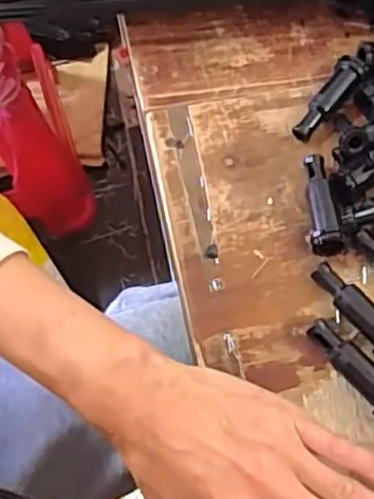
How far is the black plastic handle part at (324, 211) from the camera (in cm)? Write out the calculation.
Opposite edges: (306, 156), (332, 256)
Actual span ≈ 6.5 cm
Span in pixels = √((332 − 306)² + (256 − 156)²) = 103 px
Focal length ≈ 680 px
Depth = focal length × actual span / span in pixels = 680 × 6.5 / 103 = 42.9 cm
